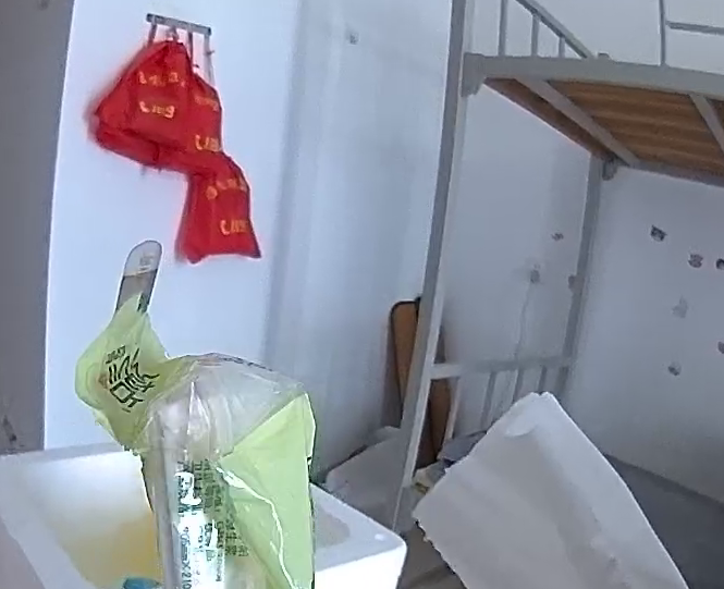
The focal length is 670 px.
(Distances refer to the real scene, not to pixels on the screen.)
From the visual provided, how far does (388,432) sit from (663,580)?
2.469 metres

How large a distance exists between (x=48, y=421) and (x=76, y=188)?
23.39 inches

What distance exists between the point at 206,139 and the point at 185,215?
0.741 feet

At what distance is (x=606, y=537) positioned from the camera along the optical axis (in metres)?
0.149

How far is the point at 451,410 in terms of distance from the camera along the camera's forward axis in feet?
7.571

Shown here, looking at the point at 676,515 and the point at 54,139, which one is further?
the point at 676,515

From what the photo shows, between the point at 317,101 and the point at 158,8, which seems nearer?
the point at 158,8

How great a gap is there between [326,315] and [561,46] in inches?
47.49

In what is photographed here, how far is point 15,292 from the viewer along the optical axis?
1619mm

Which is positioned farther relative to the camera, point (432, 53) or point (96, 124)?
point (432, 53)

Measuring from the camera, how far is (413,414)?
1.586 metres

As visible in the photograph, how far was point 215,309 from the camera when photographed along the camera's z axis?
1.891m

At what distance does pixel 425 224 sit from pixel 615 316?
2.618 ft

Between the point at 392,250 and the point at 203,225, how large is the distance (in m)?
0.918

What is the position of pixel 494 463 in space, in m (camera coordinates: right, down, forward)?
(0.035, 0.041, 0.166)

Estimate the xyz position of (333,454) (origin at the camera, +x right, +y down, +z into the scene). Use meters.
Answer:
(-0.101, 0.587, 2.417)

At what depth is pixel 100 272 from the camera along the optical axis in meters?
1.594

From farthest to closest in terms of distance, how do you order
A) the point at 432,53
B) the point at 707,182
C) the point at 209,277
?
the point at 432,53 > the point at 707,182 > the point at 209,277

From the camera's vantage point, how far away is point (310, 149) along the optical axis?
6.866 feet

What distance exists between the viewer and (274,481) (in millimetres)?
87

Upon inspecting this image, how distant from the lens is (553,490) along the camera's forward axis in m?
0.157

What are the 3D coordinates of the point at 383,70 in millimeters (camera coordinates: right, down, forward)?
(105, -804, 2304)

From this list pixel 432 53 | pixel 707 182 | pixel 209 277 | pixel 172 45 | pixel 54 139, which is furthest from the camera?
pixel 432 53
